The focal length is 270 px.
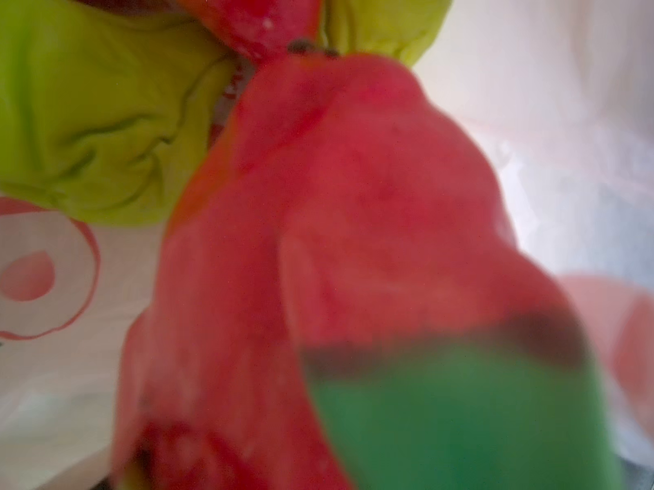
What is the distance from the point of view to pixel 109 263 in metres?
0.131

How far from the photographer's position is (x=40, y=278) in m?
0.124

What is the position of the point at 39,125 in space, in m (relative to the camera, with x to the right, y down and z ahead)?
(-0.072, -0.028, 0.074)

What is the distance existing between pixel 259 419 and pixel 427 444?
1.39 inches

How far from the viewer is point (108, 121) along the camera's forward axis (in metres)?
0.080

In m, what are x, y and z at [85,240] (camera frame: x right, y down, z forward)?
(-0.104, -0.002, 0.126)

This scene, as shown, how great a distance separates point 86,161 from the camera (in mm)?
81

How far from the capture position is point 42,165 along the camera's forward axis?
0.251 ft

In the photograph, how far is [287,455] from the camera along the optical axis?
56 millimetres

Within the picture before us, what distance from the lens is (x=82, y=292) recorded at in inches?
5.13

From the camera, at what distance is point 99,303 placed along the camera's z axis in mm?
133

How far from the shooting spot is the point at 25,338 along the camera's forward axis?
0.416 ft

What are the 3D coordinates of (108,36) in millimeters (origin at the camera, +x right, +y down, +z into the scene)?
(-59, -53, 78)
